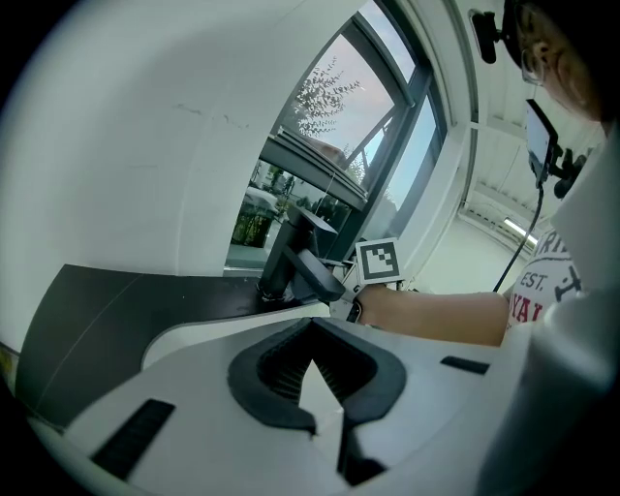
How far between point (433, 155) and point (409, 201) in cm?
64.4

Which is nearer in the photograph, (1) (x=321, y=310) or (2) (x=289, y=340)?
(2) (x=289, y=340)

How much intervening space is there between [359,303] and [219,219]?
0.911 ft

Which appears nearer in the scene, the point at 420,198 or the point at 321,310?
the point at 321,310

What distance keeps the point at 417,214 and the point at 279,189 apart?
1466mm

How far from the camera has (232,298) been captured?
0.769 ft

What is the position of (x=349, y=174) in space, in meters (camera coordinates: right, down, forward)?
(0.222, -0.405, 0.767)

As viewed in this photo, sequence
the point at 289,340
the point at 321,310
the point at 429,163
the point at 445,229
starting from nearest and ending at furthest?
the point at 289,340
the point at 321,310
the point at 429,163
the point at 445,229

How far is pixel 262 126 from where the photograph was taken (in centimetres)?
19.5

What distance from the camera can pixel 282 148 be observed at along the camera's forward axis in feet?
1.561

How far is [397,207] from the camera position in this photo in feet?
4.533

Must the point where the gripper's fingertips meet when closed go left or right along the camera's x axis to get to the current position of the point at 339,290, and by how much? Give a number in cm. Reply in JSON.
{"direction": "right", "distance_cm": 3.2}

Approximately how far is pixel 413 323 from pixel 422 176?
1.862 m

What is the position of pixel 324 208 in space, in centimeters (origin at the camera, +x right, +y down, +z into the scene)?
(8.8, -23.7, 90.2)

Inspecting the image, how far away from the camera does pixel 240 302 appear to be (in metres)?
0.237

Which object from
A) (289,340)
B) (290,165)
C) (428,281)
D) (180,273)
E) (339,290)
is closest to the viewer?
(289,340)

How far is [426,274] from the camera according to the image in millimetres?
3020

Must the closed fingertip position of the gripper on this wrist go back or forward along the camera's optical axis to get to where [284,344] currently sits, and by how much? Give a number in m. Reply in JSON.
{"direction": "back", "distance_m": 0.040}

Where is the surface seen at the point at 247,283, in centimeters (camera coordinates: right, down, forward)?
(-13.0, 7.7, 28.6)

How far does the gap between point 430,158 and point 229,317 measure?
2.134 m

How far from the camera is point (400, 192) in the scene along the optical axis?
125.5 cm

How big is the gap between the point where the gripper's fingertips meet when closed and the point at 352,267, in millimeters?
122

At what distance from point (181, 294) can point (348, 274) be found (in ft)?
0.882

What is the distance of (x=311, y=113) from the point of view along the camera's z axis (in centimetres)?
49.2

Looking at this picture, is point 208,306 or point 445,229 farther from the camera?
point 445,229

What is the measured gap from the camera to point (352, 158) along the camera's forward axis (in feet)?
2.374

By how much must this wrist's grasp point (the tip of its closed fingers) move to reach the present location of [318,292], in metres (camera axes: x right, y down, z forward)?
(0.003, 0.005, 0.073)
